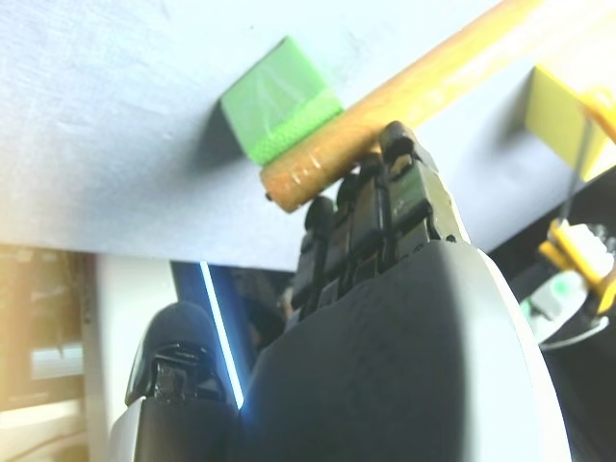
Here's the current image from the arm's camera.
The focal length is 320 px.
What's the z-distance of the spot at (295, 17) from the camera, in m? approx. 0.185 metres
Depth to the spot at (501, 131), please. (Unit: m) approx. 0.383 metres
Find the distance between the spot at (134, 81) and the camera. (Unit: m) approx. 0.177 metres
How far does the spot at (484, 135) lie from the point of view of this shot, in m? approx. 0.376 metres
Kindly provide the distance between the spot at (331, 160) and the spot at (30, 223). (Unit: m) approx. 0.224 metres
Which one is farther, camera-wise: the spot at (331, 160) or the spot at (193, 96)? the spot at (193, 96)
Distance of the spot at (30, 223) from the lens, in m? approx. 0.222 metres
